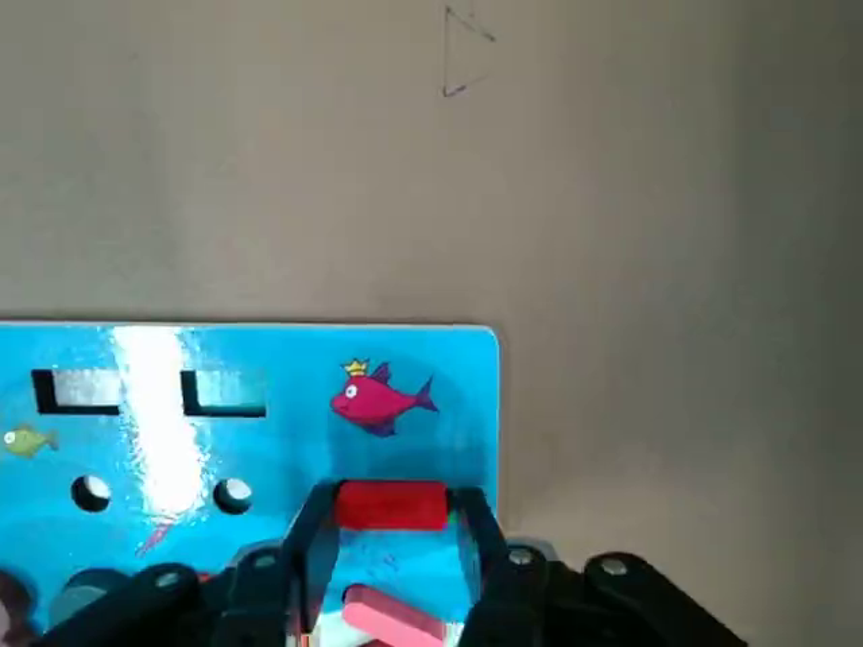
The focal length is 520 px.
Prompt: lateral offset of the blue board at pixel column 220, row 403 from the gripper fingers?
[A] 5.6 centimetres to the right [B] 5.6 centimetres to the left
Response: [B]

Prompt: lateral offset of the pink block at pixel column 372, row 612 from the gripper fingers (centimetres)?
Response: 1.0 centimetres to the left.

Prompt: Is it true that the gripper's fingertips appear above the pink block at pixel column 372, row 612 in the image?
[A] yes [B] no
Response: [A]

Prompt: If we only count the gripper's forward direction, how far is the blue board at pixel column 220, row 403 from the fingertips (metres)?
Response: 0.006 metres.

